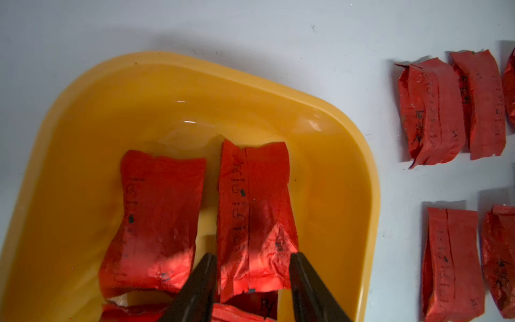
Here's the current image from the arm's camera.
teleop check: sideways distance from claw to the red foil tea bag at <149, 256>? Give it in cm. left 6.6
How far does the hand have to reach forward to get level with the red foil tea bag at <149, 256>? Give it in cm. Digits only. 1.2
